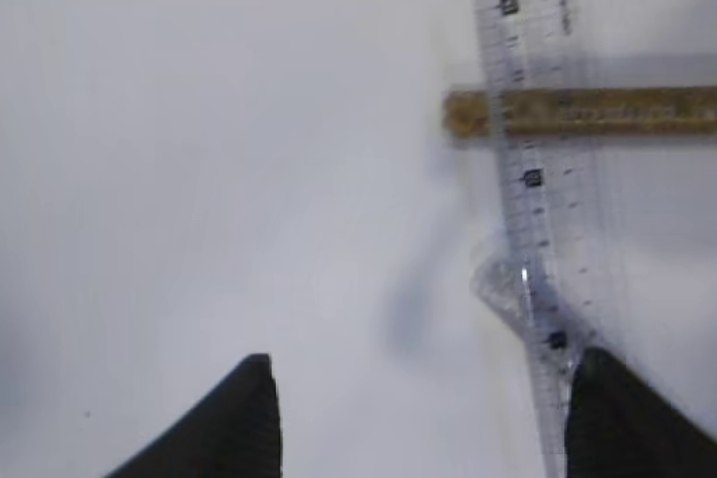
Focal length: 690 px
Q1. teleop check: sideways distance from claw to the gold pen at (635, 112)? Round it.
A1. right 6 cm

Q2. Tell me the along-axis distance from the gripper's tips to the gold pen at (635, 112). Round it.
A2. 10 cm

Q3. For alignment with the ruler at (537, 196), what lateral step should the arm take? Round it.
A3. right 4 cm

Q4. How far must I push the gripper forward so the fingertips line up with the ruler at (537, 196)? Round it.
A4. 10 cm

